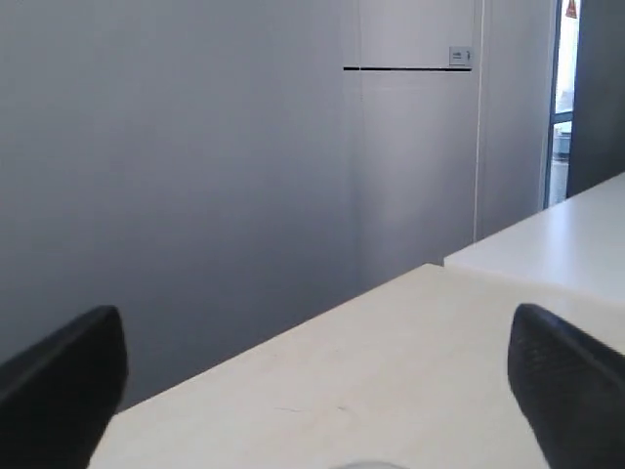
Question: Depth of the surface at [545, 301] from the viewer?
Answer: 30.4 in

